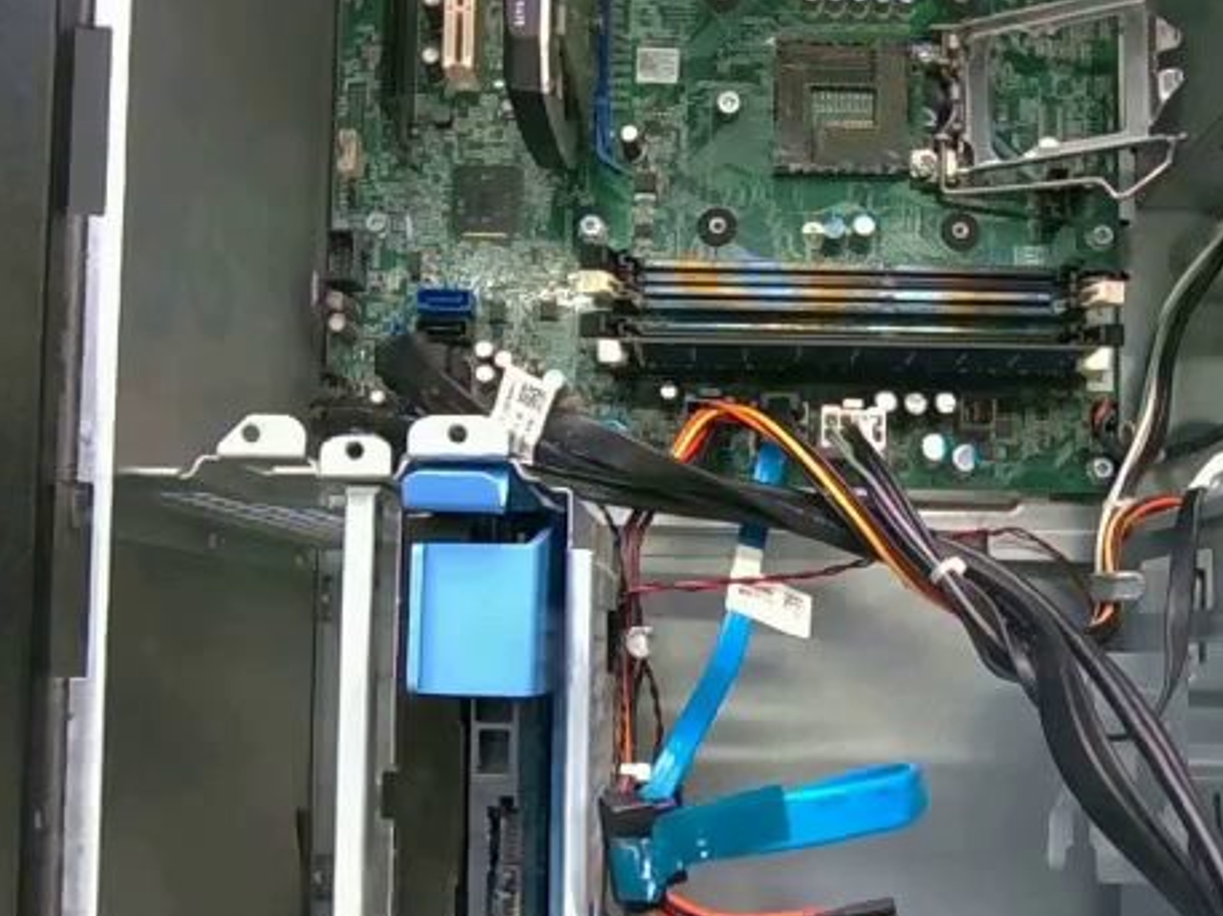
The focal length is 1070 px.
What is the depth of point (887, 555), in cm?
26.9
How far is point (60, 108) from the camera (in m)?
0.171
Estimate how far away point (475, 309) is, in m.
0.326
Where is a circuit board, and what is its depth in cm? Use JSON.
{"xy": [756, 108], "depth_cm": 32.9}
